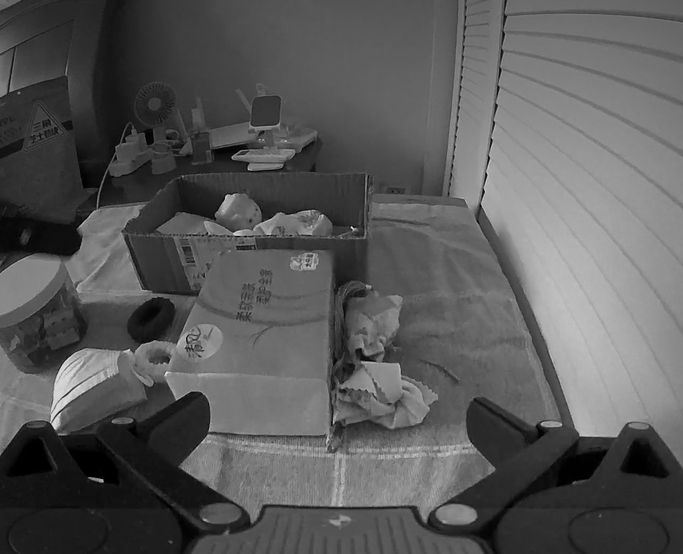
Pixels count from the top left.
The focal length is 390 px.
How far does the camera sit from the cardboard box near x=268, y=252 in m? 0.305 metres
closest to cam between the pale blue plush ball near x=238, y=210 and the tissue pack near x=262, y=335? The tissue pack
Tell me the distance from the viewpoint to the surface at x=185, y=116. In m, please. 0.975 metres
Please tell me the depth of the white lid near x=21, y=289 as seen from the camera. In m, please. 0.264 metres
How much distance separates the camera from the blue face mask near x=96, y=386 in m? 0.228 metres
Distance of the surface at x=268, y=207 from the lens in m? 0.442 metres
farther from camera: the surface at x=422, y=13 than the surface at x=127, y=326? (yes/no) Yes
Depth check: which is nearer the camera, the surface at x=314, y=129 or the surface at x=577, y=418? The surface at x=577, y=418
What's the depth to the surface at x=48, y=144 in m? 0.712 metres
